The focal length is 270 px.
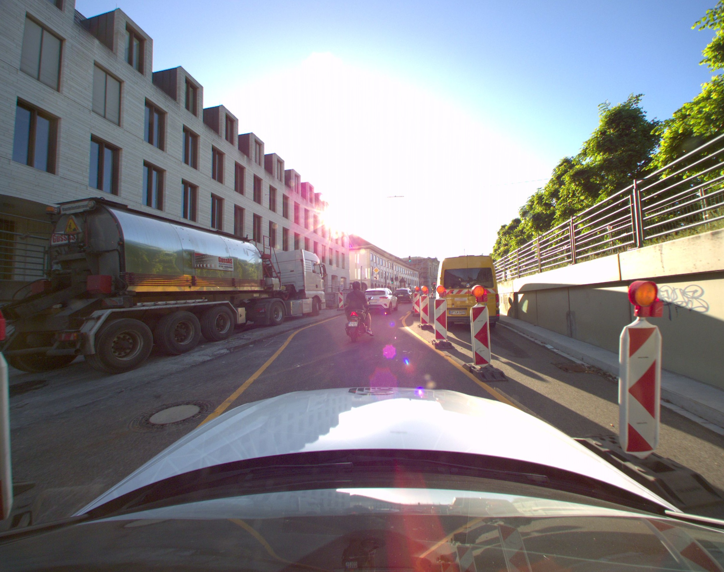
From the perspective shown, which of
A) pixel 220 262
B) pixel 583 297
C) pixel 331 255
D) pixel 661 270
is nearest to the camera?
pixel 661 270

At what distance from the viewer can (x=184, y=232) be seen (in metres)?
7.24

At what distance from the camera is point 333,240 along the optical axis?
42.3m

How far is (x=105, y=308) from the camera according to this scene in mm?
5523

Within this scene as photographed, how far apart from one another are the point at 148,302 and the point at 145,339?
2.71ft

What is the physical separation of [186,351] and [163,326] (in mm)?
818

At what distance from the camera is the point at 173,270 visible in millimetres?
6683

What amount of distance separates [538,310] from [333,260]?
35317 millimetres

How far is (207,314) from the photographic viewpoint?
871 centimetres

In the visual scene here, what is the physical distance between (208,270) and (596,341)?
982 cm

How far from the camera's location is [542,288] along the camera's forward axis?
8086mm

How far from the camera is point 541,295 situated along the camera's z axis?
8452mm

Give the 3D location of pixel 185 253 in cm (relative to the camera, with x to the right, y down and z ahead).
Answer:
(-468, -80, 698)

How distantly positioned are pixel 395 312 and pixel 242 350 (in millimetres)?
10589

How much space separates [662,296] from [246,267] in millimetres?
10223

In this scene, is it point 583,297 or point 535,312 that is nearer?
point 583,297

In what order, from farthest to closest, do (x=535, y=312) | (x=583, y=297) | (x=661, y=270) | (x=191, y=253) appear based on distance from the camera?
(x=535, y=312), (x=191, y=253), (x=583, y=297), (x=661, y=270)

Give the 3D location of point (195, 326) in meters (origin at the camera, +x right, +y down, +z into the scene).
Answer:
(-4.46, 1.09, 7.04)

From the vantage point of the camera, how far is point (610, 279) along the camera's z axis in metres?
5.14

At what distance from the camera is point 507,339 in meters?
7.38

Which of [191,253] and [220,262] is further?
[220,262]

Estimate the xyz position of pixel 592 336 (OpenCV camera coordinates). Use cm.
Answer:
(491, 112, 589)

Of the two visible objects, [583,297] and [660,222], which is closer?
[660,222]
